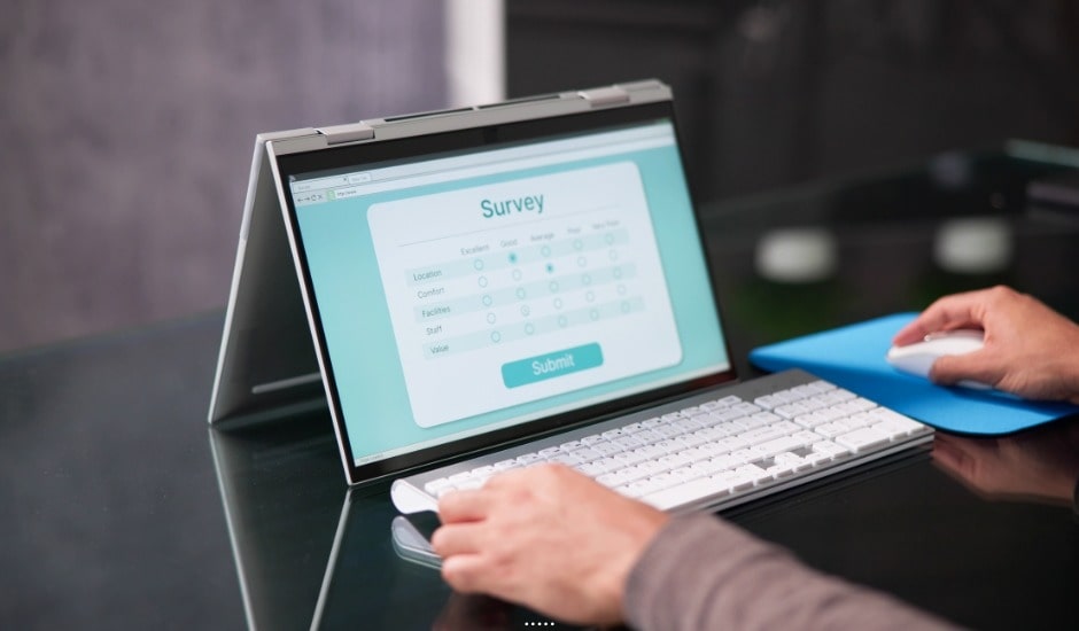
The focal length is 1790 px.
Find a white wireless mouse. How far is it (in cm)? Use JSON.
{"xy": [934, 350], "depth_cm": 121.1}
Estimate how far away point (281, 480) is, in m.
1.110
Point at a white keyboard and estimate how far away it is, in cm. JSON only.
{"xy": [704, 444], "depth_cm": 108.5}
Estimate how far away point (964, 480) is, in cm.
107.7
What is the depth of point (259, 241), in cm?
112.1
